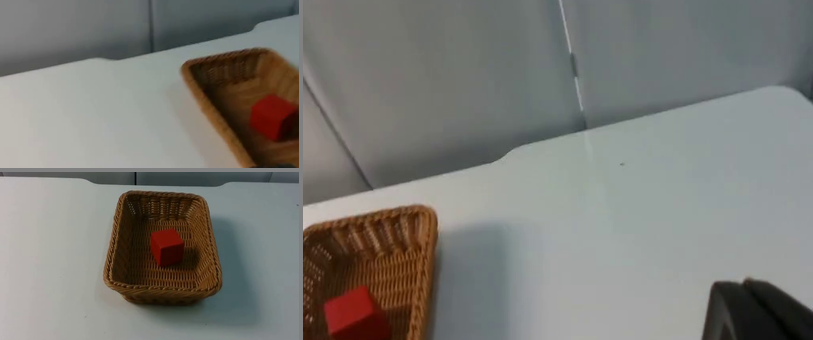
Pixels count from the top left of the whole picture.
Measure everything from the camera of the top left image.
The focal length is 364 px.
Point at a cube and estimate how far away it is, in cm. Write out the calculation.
Pixel: (271, 117)
Edges: (252, 108), (291, 127)
Size in the image = √((291 - 252)² + (127 - 108)²) = 43 px
Real size ≈ 6.9 cm
Distance from the camera = focal length × real size / size in the image = 364 × 6.9 / 43 = 58.4 cm
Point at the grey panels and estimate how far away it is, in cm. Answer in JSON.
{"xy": [50, 3], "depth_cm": 77.4}
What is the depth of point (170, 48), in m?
0.929
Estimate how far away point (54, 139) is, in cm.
63.1
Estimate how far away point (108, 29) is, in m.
0.848
